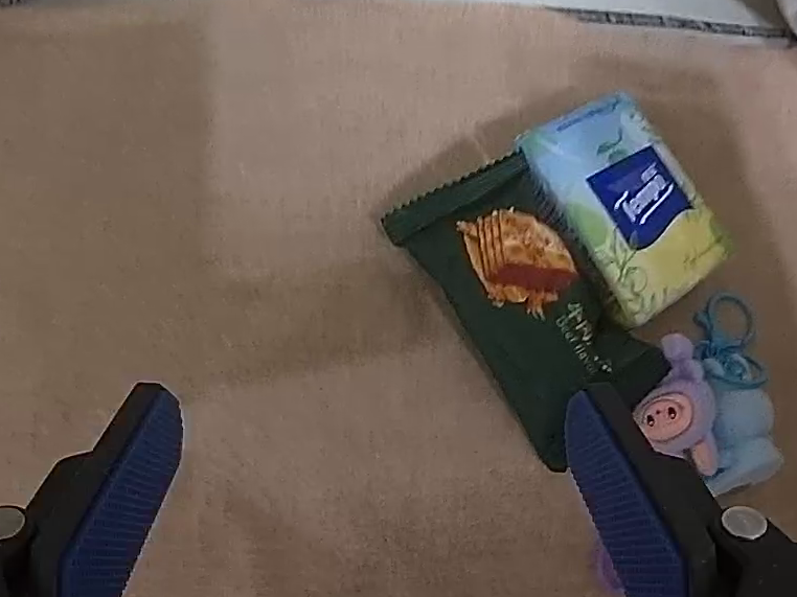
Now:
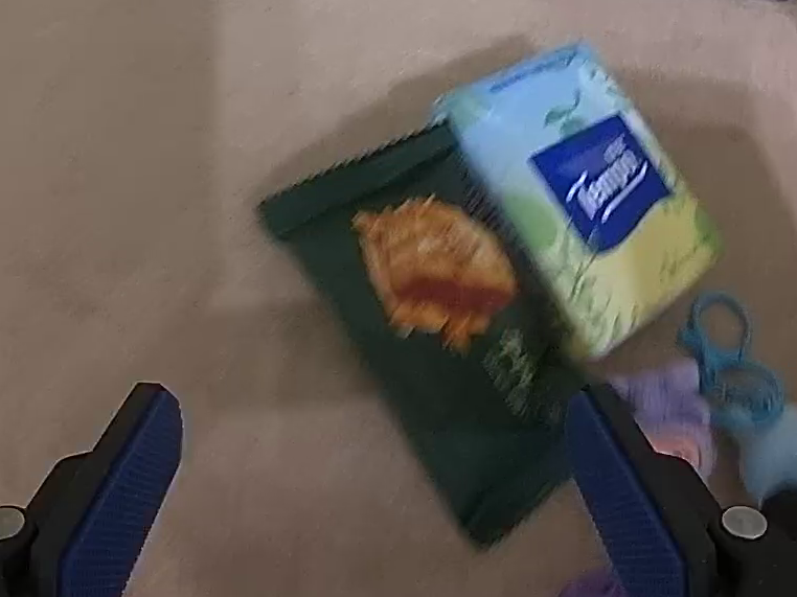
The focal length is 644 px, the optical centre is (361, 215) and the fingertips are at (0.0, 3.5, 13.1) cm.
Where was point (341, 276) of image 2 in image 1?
[447, 267]
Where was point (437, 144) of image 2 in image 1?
[514, 167]
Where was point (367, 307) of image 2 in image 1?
[470, 287]
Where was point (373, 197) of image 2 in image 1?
[469, 209]
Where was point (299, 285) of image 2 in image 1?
[415, 276]
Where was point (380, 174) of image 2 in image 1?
[472, 192]
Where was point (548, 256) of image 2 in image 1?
[601, 250]
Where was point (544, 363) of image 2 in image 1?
[599, 327]
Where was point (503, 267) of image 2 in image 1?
[567, 256]
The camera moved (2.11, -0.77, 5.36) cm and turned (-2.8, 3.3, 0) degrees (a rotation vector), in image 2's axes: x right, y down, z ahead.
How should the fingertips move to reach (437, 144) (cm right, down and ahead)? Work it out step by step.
Same point in image 1: (514, 167)
Lens distortion: too large to triangulate
Depth by eye ~ 16.0 cm
Right of the camera = (x - centre x) * depth / focal length = (437 - 361) * 16.0 / 644 = 1.9 cm
Down from the camera = (y - centre y) * depth / focal length = (144 - 215) * 16.0 / 644 = -1.8 cm
From the fingertips = (right, down, depth) - fingertips = (1.9, -1.8, 16.0) - (0.0, 3.5, 13.1) = (1.9, -5.3, 2.9) cm
Would closing now pinch that exact spot? no
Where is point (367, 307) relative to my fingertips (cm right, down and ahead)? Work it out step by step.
Same point in image 1: (470, 287)
Lens distortion: small
Corrected for the turn = (470, 287) rotated by (2.8, -3.3, 0) degrees = (432, 255)
Disparity in x = 432 - 367 = 65 px
Pixels from centre = 432 - 361 = 71 px
Depth = (focal length * move right - pixels from centre * move ahead) / disparity = (644 * 2.11 - 71 * 5.36) / 65 = (1358.84 - 380.56) / 65 = 978.28 / 65 = 15.1 cm
Right of the camera = (x - centre x) * depth / focal length = (367 - 361) * 15.1 / 644 = 0.1 cm
Down from the camera = (y - centre y) * depth / focal length = (307 - 215) * 15.1 / 644 = 2.2 cm
From the fingertips = (right, down, depth) - fingertips = (0.1, 2.2, 15.1) - (0.0, 3.5, 13.1) = (0.1, -1.3, 2.0) cm
Would closing now pinch that exact spot? no
